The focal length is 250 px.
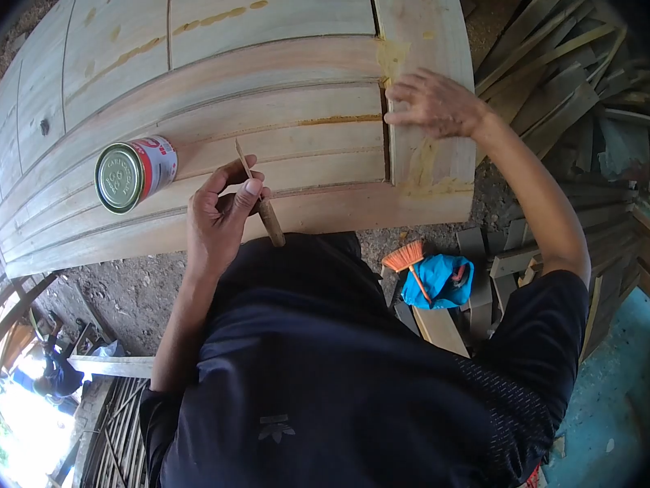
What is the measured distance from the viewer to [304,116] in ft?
1.152

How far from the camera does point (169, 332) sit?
0.264 meters

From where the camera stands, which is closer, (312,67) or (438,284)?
(312,67)

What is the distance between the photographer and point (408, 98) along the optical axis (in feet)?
0.928

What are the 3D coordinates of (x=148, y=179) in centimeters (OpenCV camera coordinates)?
(-25.3, -9.5, 28.6)

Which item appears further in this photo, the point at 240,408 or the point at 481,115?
the point at 481,115

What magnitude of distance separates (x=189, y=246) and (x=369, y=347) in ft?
0.724

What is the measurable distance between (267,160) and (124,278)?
1809mm

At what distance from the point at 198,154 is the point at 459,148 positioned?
456mm

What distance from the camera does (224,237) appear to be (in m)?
0.252

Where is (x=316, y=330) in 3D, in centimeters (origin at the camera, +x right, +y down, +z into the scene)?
(-0.8, 8.8, 24.4)

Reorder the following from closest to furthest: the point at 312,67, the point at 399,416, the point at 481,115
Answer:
the point at 399,416 → the point at 481,115 → the point at 312,67

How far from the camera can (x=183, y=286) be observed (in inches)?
10.20

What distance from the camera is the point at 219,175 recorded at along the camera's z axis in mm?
254

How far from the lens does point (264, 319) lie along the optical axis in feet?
0.853

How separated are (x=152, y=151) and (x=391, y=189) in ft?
1.295

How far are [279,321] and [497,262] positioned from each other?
150.8 cm

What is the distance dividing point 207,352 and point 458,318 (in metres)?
1.742

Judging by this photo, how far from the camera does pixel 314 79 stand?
32.3cm

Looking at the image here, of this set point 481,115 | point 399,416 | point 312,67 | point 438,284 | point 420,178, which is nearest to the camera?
point 399,416

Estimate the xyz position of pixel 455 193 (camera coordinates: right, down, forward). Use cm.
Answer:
(24.4, -9.5, 41.5)

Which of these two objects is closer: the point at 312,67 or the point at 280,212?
the point at 312,67

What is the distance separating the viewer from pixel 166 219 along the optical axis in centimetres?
41.1
